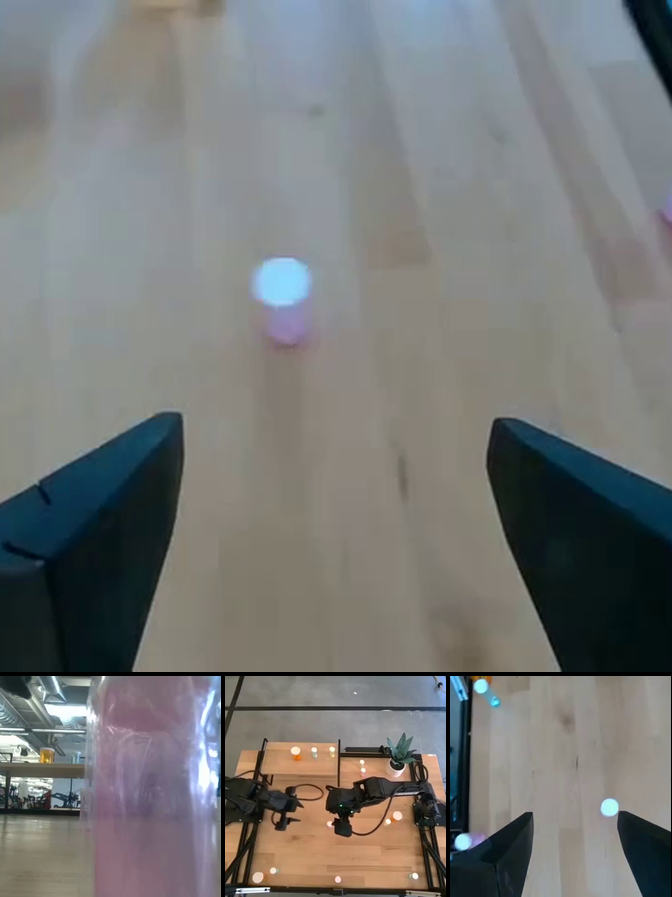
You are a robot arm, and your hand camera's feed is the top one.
Is the bottle at (283, 297) less than 360 millimeters from where the fingers end?

Yes

